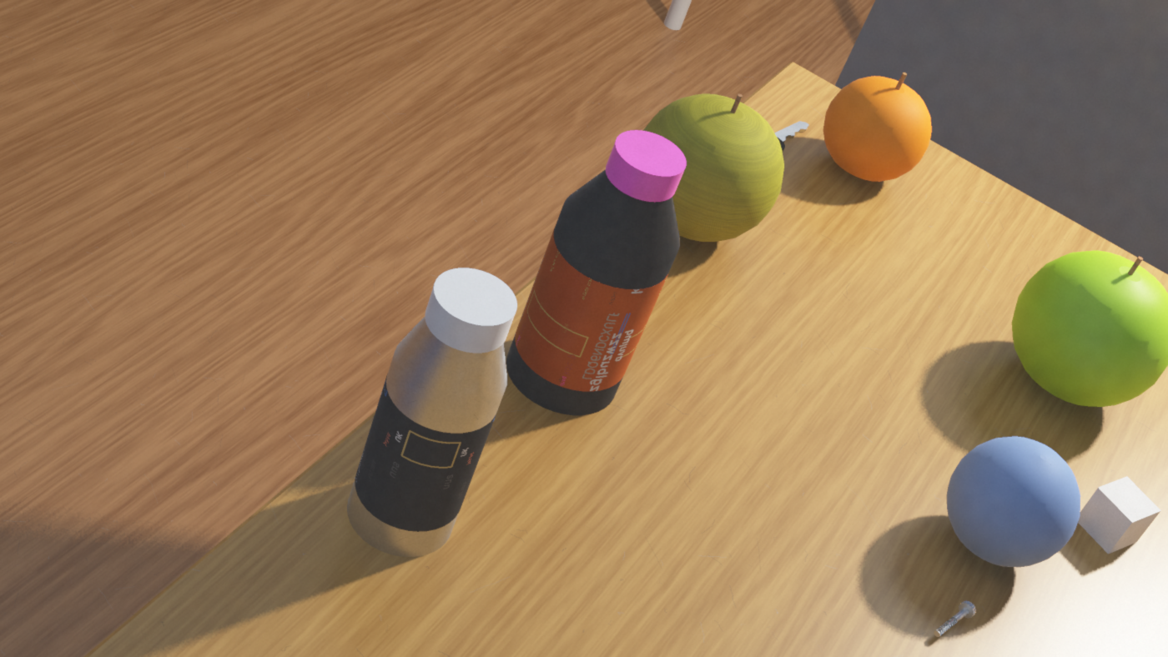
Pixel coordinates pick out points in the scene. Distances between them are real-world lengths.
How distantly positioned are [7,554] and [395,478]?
39.14 inches

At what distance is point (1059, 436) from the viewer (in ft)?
2.69

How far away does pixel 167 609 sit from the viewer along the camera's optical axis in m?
0.58

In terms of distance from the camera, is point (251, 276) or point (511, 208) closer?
point (251, 276)

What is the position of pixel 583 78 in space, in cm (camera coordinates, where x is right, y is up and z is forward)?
(-0.1, 36.1, 239.4)

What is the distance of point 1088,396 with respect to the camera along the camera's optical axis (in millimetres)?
812

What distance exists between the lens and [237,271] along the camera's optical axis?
1.86 metres

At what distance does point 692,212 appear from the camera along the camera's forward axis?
2.659 feet

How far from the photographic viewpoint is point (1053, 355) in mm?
806

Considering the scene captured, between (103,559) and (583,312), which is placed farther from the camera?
(103,559)

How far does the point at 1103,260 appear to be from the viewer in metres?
0.81

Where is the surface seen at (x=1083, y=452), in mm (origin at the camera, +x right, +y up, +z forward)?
(245, -61, 814)

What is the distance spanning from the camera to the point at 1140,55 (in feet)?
3.75

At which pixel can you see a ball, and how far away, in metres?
(1013, 502), 0.696 metres

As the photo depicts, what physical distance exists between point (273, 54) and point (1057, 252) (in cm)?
146.1

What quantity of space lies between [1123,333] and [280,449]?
1.06 meters

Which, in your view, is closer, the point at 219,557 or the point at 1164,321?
the point at 219,557

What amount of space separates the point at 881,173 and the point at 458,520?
37.9 cm
